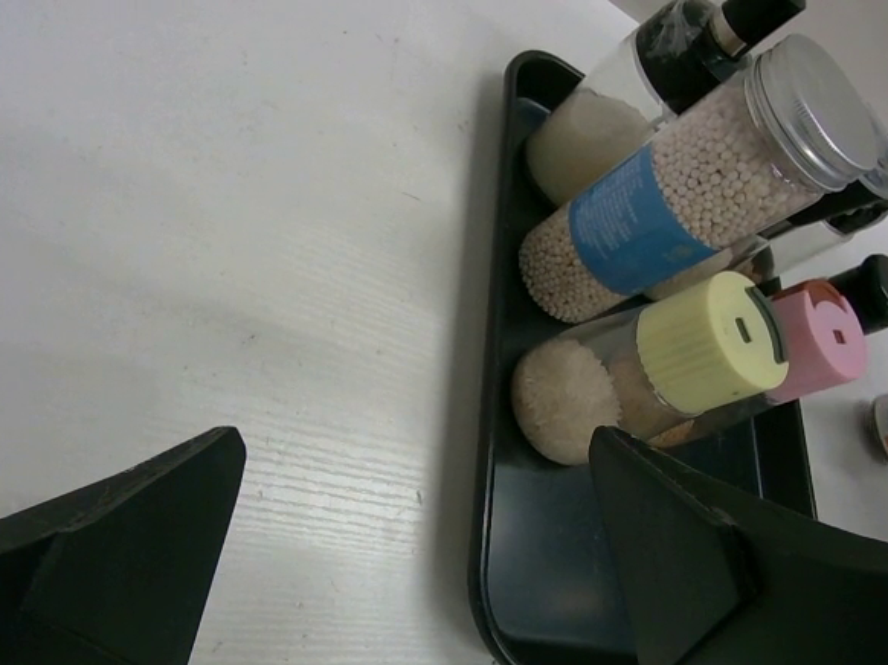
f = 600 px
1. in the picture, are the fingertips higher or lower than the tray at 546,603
higher
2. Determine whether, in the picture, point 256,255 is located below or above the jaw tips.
above
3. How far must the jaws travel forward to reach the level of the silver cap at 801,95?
4.6 inches
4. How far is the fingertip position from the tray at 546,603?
6.0 inches
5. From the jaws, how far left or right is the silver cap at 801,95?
right 5.1 inches
